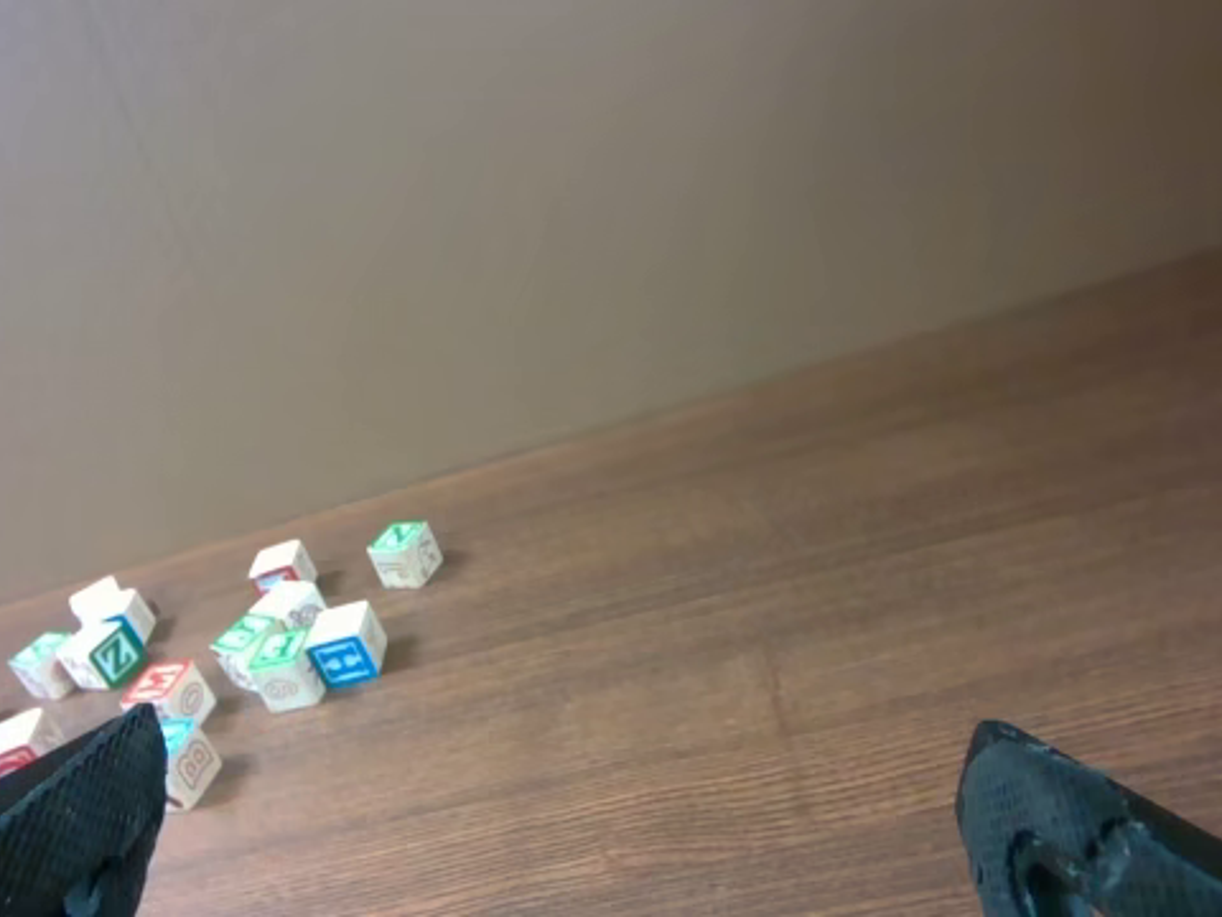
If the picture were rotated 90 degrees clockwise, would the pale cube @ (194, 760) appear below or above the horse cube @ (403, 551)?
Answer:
above
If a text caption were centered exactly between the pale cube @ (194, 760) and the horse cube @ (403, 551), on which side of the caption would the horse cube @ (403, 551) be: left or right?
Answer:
right
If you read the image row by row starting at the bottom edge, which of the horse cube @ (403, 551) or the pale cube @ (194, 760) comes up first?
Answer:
the pale cube
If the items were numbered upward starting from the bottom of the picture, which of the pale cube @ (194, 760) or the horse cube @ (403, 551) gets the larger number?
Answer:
the horse cube
